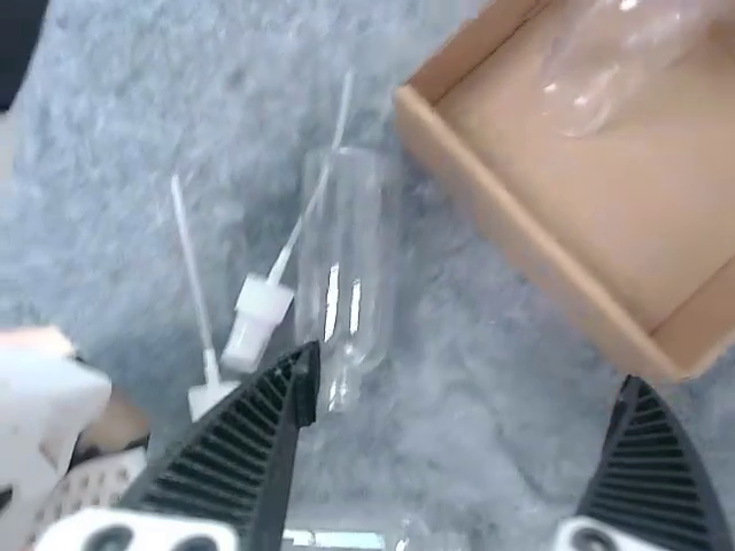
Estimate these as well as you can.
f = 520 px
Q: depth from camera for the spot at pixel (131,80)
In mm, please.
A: Approx. 271 mm
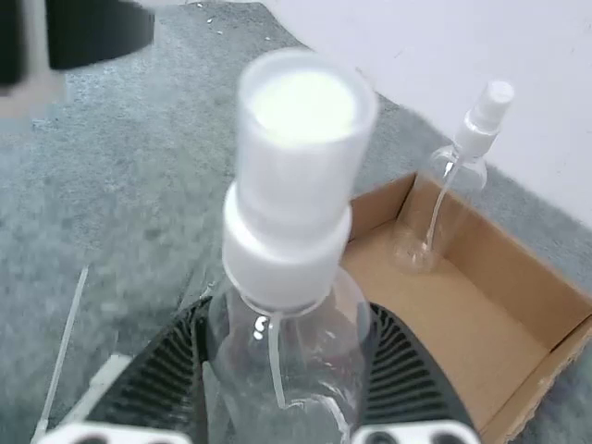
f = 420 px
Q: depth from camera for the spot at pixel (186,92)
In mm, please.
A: Approx. 457 mm
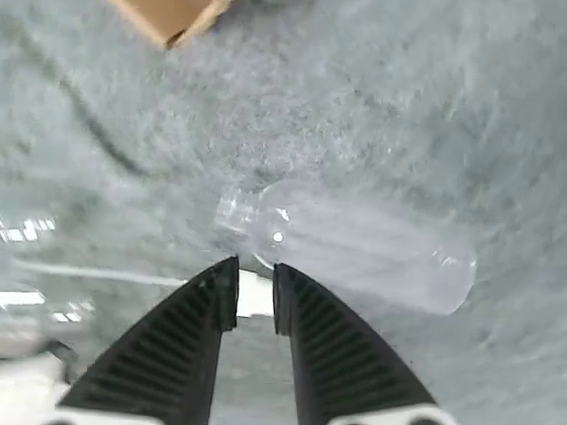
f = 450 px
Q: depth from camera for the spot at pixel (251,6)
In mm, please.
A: Approx. 184 mm
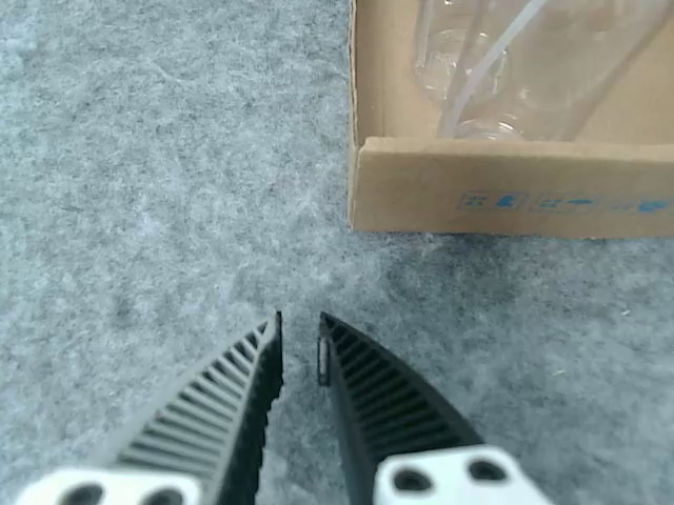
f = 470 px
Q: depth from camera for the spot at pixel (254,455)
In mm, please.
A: Approx. 99 mm
